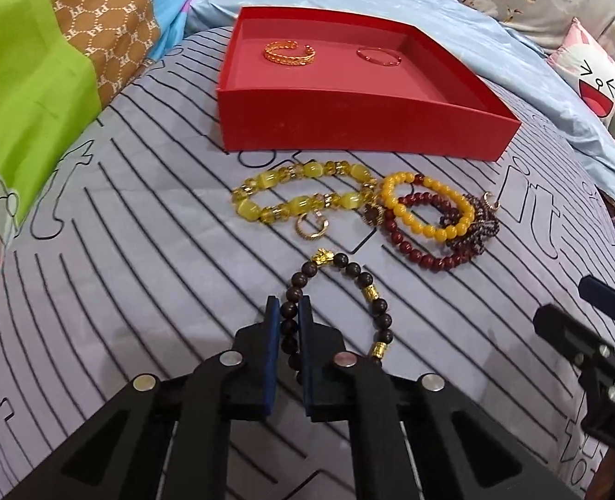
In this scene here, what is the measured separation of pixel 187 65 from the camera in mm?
241

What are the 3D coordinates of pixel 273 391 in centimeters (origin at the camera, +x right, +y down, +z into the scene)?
(-0.9, 4.1, 7.4)

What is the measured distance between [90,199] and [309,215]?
14.7 centimetres

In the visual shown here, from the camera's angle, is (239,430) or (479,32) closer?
(239,430)

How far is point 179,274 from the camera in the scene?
0.136 m

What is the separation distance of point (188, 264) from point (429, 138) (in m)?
0.184

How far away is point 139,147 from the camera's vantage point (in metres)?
0.173

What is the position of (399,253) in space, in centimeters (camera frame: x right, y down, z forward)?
(5.4, 0.3, 15.9)

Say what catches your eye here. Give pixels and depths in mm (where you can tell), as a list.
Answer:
- dark bead bracelet (337, 300)
- red box (357, 124): 170 mm

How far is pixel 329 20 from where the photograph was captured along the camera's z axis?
27.8 centimetres

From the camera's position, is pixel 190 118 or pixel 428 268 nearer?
pixel 428 268

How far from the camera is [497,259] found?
166mm

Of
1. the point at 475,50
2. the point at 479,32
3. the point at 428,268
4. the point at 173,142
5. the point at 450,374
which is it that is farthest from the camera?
the point at 479,32

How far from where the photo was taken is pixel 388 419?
0.189 feet

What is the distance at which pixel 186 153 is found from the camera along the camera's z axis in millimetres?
175

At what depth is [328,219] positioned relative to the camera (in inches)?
6.46

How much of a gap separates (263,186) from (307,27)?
0.275 meters

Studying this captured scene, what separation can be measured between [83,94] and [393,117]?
0.861 feet
